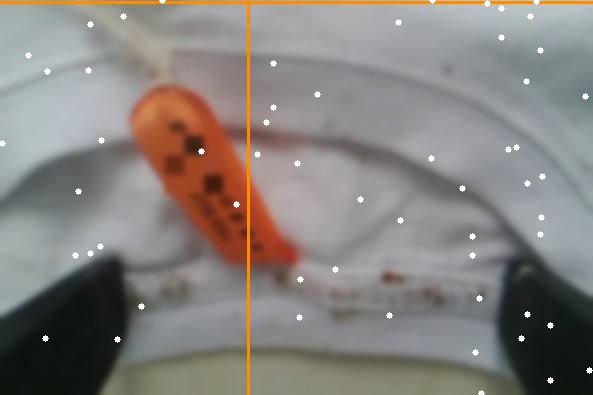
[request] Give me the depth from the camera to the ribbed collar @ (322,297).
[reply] roughly 5.0 inches
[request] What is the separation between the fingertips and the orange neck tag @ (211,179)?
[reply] roughly 1.6 inches
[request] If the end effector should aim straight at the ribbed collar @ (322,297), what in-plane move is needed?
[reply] right: 0.1 inches; down: 0.2 inches
